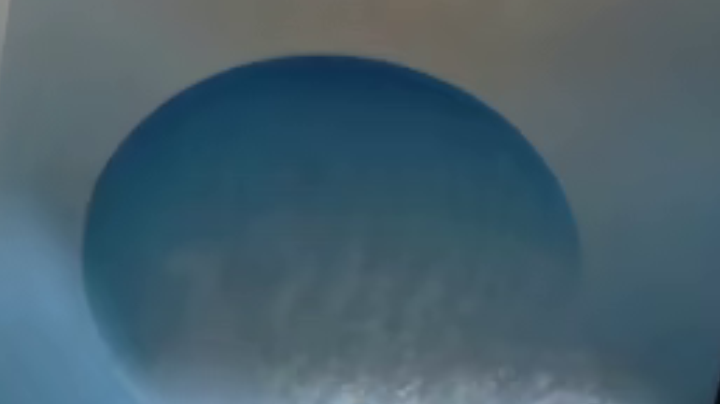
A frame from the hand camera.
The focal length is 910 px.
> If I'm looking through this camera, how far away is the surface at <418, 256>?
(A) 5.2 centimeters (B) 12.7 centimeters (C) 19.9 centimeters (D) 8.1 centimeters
(D) 8.1 centimeters
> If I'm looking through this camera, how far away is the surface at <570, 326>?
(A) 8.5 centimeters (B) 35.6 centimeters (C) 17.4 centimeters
(A) 8.5 centimeters
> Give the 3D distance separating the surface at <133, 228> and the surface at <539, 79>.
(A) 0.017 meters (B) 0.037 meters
(B) 0.037 meters
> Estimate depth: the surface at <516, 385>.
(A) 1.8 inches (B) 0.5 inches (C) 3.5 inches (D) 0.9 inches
(C) 3.5 inches
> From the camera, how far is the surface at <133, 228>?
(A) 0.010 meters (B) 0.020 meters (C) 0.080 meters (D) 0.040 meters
(C) 0.080 meters
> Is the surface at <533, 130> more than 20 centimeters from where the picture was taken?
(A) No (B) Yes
(A) No
